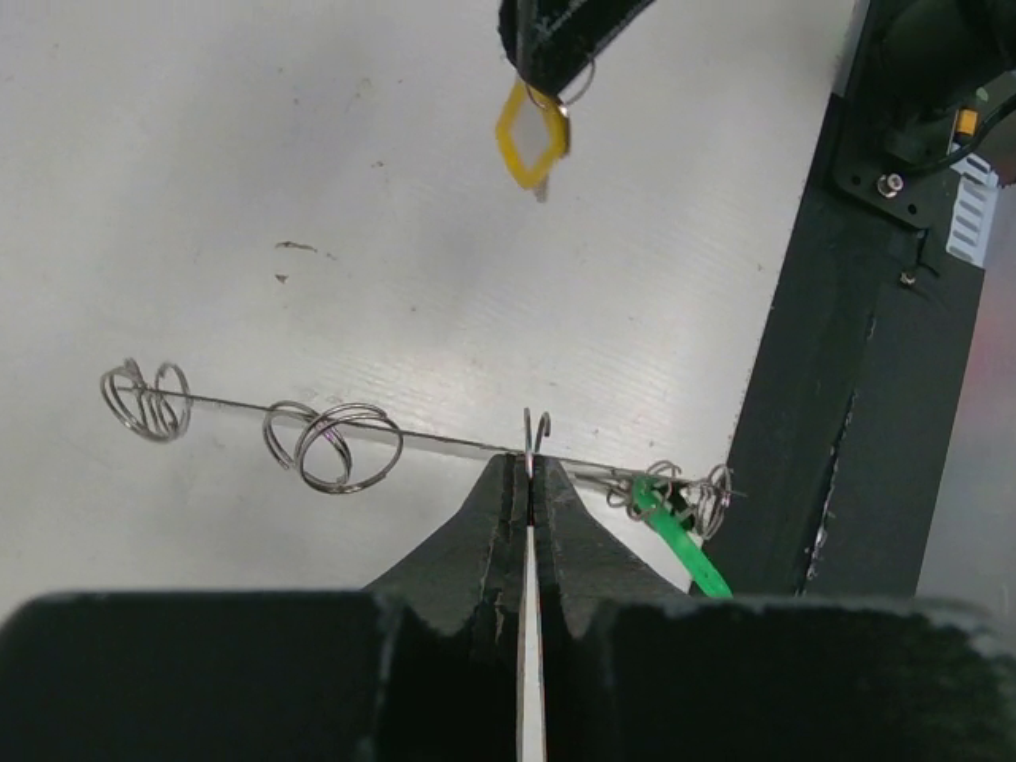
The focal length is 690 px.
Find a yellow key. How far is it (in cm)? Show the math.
Pixel: (532, 130)
Endpoints: (499, 121), (562, 156)
Span in pixels = √((562 - 499)² + (156 - 121)²) = 72 px
True span ≈ 1.9 cm
Distance = focal length × true span / span in pixels = 690 × 1.9 / 72 = 18.2 cm
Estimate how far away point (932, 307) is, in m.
0.40
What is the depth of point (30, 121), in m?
0.29
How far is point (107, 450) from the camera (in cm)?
28.6
